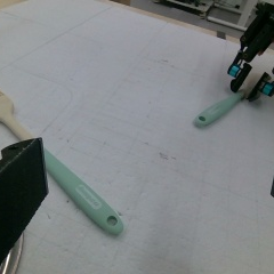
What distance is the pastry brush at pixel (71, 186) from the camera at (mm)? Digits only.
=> 186
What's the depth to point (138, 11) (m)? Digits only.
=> 0.552
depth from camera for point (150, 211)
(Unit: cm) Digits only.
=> 19.0
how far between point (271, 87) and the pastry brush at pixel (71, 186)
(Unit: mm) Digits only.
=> 276
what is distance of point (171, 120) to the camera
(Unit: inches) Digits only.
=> 11.0
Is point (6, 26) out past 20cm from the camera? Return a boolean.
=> True
